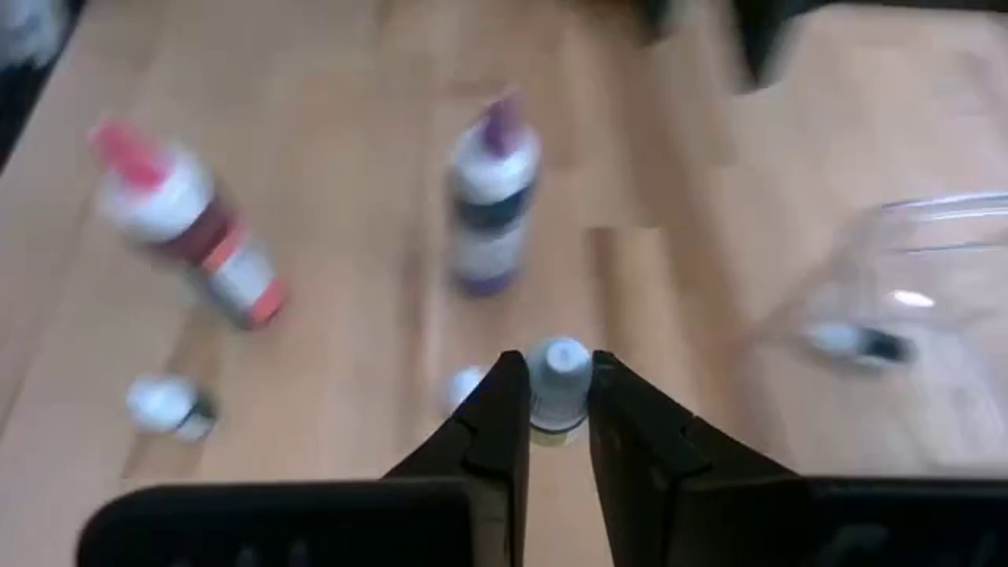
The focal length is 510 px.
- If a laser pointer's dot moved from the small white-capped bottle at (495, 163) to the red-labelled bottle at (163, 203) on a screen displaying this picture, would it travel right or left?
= left
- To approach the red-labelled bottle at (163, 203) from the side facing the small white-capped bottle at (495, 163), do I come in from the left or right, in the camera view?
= right
